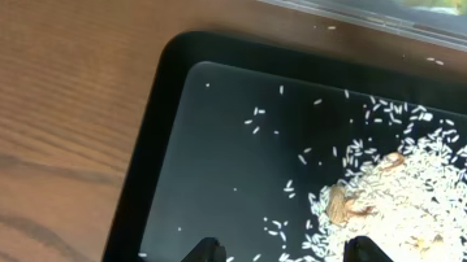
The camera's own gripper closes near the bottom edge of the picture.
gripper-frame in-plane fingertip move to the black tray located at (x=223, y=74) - Left 0.04 m, down 0.05 m
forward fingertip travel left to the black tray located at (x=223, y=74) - 0.24 m
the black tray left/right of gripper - Left
